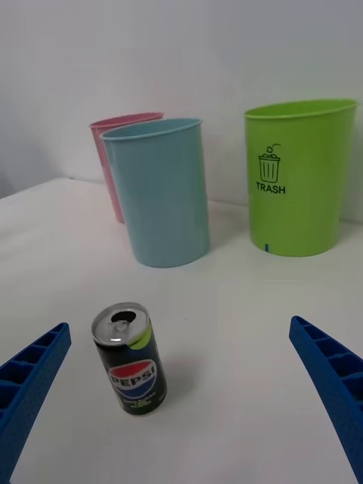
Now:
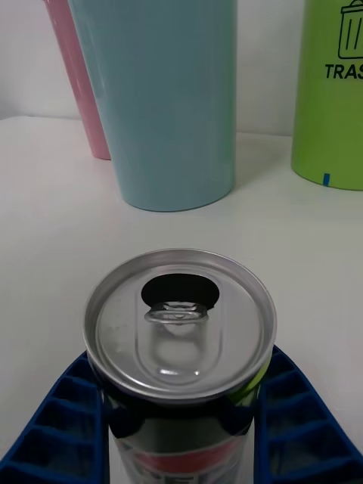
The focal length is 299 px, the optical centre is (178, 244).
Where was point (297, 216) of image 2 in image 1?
[241, 273]
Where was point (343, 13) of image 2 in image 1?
[260, 159]
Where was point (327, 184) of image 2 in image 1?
[267, 250]
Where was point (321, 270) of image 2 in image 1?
[242, 308]
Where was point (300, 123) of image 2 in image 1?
[250, 210]
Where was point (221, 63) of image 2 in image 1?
[191, 184]
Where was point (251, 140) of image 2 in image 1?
[230, 210]
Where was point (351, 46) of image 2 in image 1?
[266, 175]
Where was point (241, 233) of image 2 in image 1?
[203, 283]
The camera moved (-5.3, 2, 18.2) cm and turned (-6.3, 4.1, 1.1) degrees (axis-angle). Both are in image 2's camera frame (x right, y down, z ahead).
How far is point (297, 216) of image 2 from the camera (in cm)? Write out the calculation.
In image 1: (241, 273)
Lens distortion: small
With the camera's turn undone = (241, 273) rotated by (6.3, -4.1, -1.1) degrees = (219, 239)
Parallax in x = 219 - 297 = -78 px
Pixels from centre = 219 - 178 = 41 px
Depth = (focal length · move right - pixels from centre · move ahead) / parallax = (299 · (-5.3) - 41 · 18.2) / (-78) = (-1584.7 - 746.2) / (-78) = -2330.9 / (-78) = 29.9 cm
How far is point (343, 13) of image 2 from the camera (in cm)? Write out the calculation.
In image 1: (260, 159)
Lens distortion: small
With the camera's turn undone = (260, 159) rotated by (6.3, -4.1, -1.1) degrees = (238, 123)
Parallax in y = 123 - 13 = 110 px
Pixels from centre = 123 - 244 = -121 px
Depth = (focal length · move down - pixels from centre · move ahead) / parallax = (299 · 2 - (-121) · 18.2) / 110 = (598 - (-2202.2)) / 110 = 2800.2 / 110 = 25.5 cm
